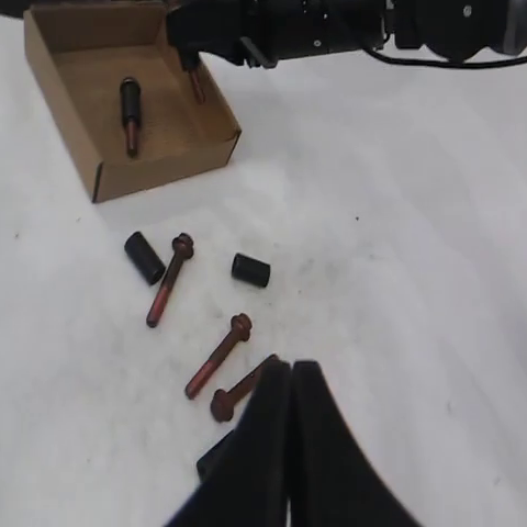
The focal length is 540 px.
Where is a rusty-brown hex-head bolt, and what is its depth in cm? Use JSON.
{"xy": [240, 324], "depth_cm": 38.8}
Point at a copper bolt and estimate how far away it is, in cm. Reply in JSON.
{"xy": [182, 244], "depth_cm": 39.8}
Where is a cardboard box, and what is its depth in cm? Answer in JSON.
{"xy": [82, 46], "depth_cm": 46.9}
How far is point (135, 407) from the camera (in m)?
0.345
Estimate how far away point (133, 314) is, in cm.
37.7
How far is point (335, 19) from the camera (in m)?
0.351
